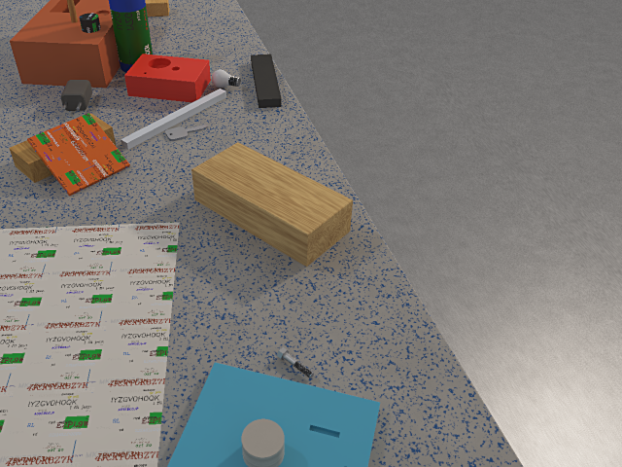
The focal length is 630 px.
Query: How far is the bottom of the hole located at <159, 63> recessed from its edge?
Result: ~0.011 metres
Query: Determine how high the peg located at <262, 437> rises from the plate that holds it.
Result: ~0.021 metres
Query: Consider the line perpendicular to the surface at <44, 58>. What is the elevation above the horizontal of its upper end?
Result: ~0°
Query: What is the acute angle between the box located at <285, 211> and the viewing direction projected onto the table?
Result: ~52°
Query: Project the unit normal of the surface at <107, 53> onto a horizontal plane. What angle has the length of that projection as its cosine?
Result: ~0°
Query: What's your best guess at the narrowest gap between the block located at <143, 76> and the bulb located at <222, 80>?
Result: ~0.008 metres
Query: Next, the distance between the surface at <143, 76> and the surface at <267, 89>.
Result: ~0.177 metres
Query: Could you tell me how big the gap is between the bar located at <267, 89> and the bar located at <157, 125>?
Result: ~0.043 metres
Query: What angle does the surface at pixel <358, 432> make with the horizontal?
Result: ~0°
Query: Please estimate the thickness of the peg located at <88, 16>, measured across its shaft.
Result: ~0.028 metres
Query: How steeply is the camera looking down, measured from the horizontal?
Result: ~41°
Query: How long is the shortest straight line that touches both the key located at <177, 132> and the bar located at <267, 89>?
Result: ~0.085 metres
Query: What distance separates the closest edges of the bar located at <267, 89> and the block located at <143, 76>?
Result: ~0.065 metres
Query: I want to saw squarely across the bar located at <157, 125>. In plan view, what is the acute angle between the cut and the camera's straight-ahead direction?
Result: ~51°
